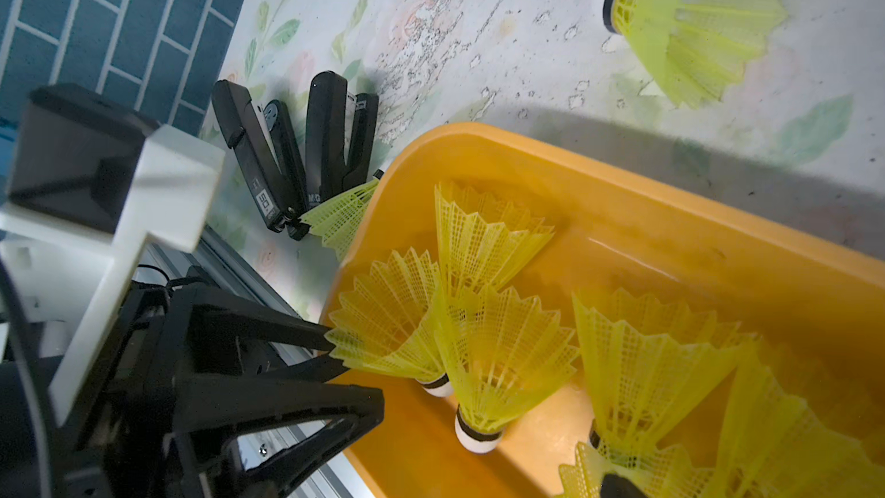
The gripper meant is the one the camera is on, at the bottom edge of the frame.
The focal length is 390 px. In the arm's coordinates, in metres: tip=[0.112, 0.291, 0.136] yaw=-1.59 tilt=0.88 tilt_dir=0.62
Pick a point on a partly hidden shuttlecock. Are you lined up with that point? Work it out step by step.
Partly hidden shuttlecock: pixel (509, 354)
Going straight down, the gripper lands at: (575, 426)
Error right in the image: about -0.017 m
Error up in the image: about 0.033 m
Image right, in the arm's axes = (cos(yaw), sin(yaw)) = (cos(-1.59), sin(-1.59)) = (-0.019, -1.000)
Image up, in the arm's axes = (-sin(yaw), cos(yaw)) = (1.000, -0.019)
Move = error right * image right + error up * image up = -0.017 * (-0.019, -1.000) + 0.033 * (1.000, -0.019) = (0.033, 0.016) m
Target = tip + move = (0.112, 0.291) + (0.033, 0.016) = (0.145, 0.307) m
Distance to move = sqrt(0.033^2 + 0.016^2) = 0.037 m
Lined up (within 0.02 m)? 0.037 >= 0.02, so no
